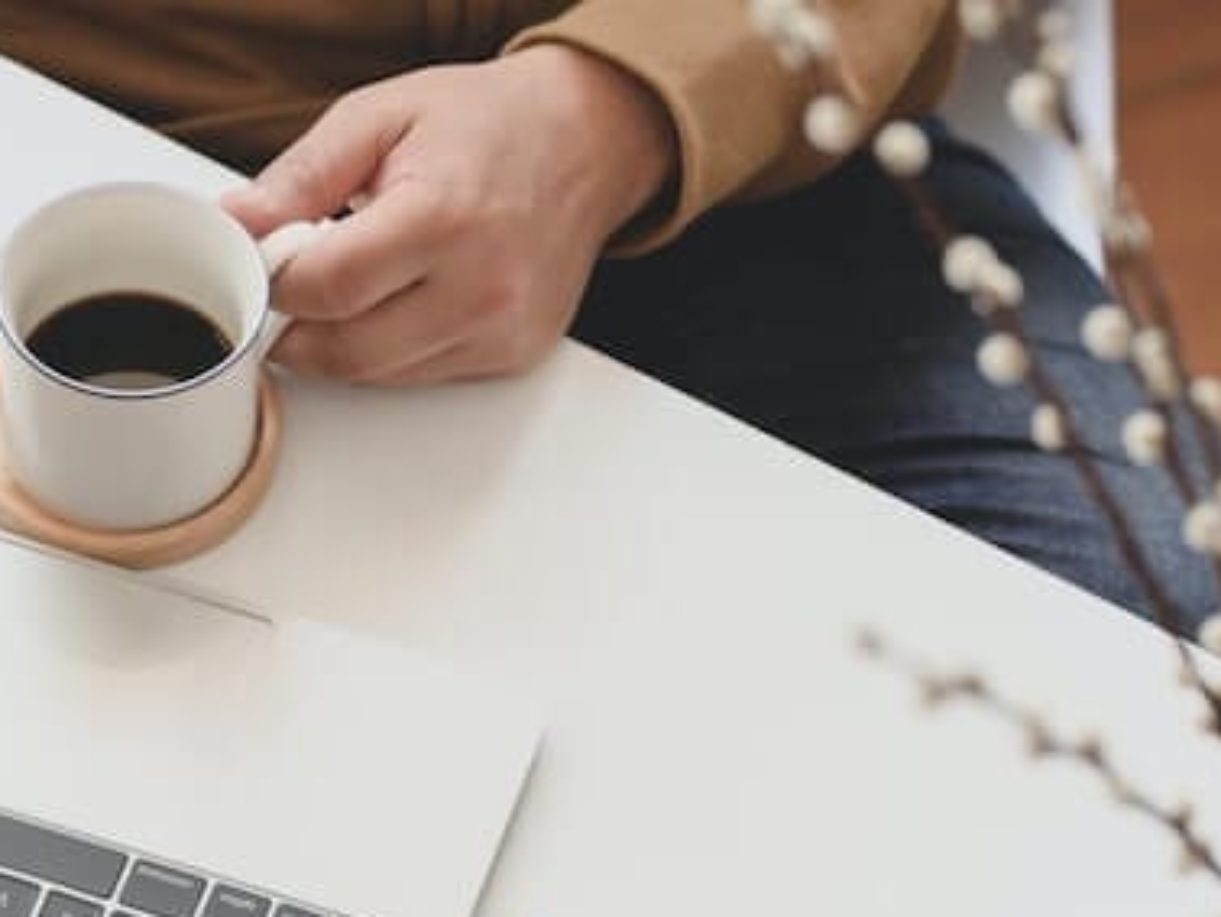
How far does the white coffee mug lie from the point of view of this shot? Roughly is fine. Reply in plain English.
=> In this image, the depth of the white coffee mug is roughly 115 cm.
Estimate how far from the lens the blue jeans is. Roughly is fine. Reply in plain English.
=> Along the camera's viewing axis, the blue jeans is 136 cm out.
